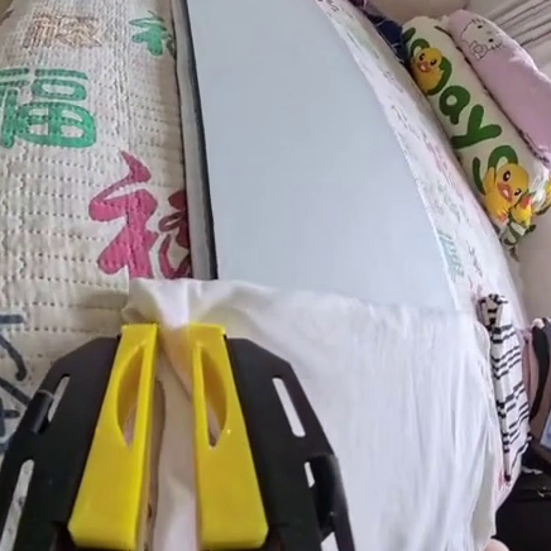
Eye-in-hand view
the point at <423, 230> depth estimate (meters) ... 0.538
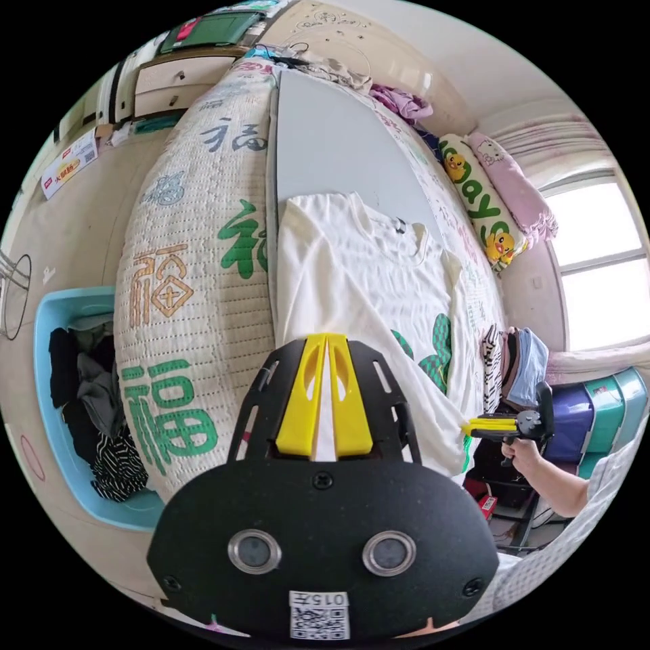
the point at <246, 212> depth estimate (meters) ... 0.181
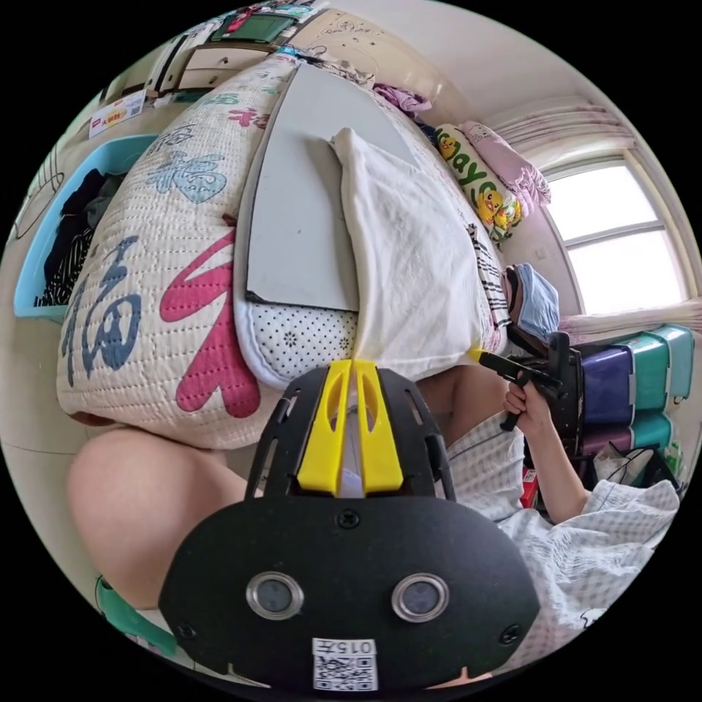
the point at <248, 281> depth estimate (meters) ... 0.122
